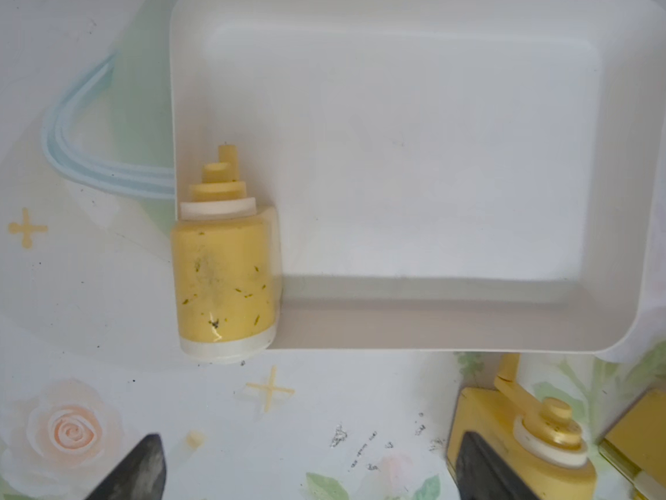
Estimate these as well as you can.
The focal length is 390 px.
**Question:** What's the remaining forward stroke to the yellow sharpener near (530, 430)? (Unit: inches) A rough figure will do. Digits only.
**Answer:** 3

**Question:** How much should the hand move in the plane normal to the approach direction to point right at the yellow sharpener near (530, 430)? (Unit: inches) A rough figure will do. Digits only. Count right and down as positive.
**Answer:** 5, 4

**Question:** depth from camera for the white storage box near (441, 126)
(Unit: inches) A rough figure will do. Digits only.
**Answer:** 10

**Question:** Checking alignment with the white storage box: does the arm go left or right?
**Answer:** right

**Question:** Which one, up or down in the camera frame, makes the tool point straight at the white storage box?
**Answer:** up

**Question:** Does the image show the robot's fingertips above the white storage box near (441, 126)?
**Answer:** no

